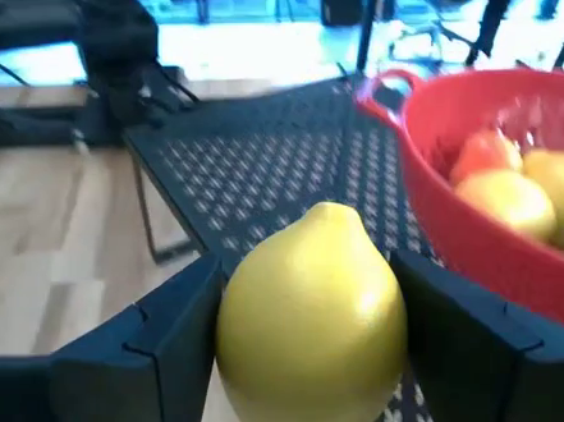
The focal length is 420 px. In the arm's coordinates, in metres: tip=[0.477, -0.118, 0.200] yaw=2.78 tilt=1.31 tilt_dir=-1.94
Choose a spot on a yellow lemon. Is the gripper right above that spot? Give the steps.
Yellow lemon: pixel (312, 312)
Spot straight below the gripper: (313, 264)
Gap right in the image ≈ -0.003 m
Gap up in the image ≈ -0.027 m
Image right, in the arm's axes = (cos(yaw), sin(yaw)) = (cos(2.78), sin(2.78)) = (-0.935, 0.354)
Image up, in the arm's axes = (-sin(yaw), cos(yaw)) = (-0.354, -0.935)
Move = gap right × image right + gap up × image up = -0.003 × (-0.935, 0.354) + (-0.027) × (-0.354, -0.935) = (0.012, 0.024) m
Target = tip + move = (0.477, -0.118) + (0.012, 0.024) = (0.489, -0.094) m
Distance to move = √(0.012² + 0.024²) = 0.027 m
Lined up (within 0.02 m)? 0.027 ≥ 0.02, so no
